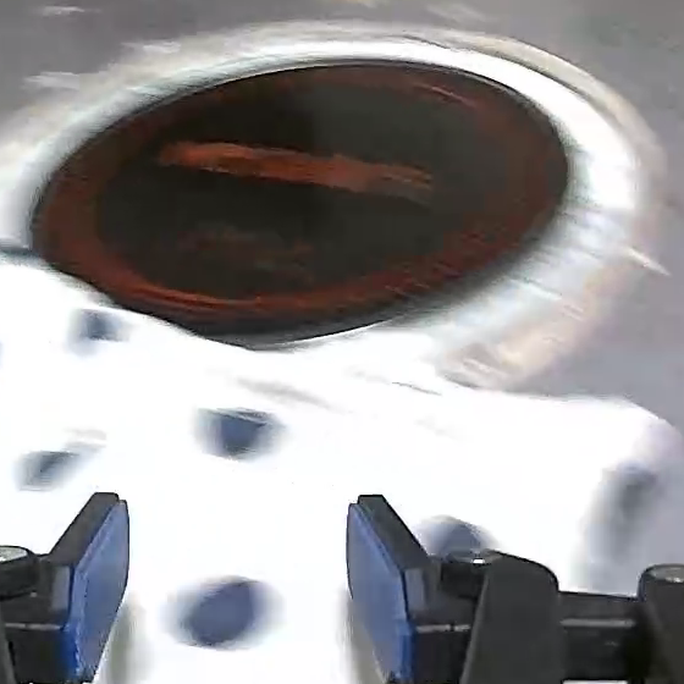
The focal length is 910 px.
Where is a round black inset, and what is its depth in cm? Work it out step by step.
Position in the image: (299, 202)
Edge pixels: (41, 254), (564, 149)
Size in the image = sqrt((564 - 41)^2 + (254 - 149)^2) = 533 px
Physical size ≈ 22.8 cm
Distance from the camera = focal length * physical size / size in the image = 910 * 22.8 / 533 = 38.9 cm
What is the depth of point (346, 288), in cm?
32.1
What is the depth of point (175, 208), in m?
0.386
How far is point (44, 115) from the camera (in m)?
0.486
